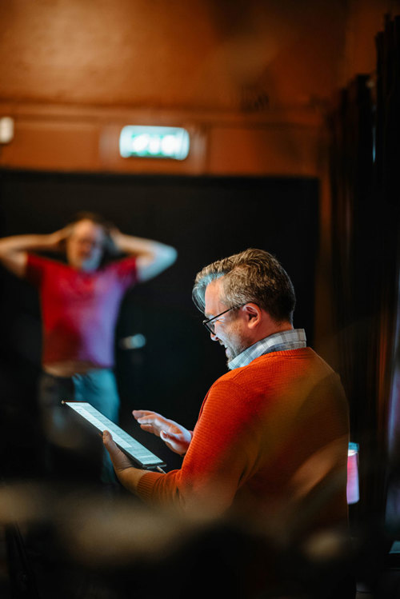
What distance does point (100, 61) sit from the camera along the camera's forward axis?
365cm

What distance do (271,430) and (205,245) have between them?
2.58 m

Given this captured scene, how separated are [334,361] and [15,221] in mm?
2393

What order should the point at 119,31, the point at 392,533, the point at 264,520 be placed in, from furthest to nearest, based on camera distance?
the point at 119,31 > the point at 392,533 > the point at 264,520

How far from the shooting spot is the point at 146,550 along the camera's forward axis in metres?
1.81

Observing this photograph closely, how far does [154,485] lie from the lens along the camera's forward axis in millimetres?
1322

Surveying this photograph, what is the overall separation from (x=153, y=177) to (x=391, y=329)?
1949 millimetres

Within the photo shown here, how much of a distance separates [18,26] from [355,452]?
3438 mm

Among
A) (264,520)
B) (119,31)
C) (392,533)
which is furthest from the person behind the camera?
(119,31)

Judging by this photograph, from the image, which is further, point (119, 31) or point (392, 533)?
point (119, 31)

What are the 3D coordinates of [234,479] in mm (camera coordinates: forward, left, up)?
(1218, -79, -419)

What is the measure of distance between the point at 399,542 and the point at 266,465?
1930 mm

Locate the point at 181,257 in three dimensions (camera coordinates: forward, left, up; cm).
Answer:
(373, 13, 30)

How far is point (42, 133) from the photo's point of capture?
3.68 meters

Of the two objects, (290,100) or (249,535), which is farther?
(290,100)

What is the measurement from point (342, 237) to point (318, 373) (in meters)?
1.97

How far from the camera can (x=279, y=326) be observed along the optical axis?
1.43 m

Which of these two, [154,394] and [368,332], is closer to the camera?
[368,332]

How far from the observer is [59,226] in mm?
3754

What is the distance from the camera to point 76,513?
9.98 feet

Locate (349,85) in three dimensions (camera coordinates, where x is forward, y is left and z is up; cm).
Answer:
(316, -90, 129)

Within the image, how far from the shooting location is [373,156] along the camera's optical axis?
2.98 metres

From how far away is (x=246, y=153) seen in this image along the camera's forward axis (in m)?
3.72
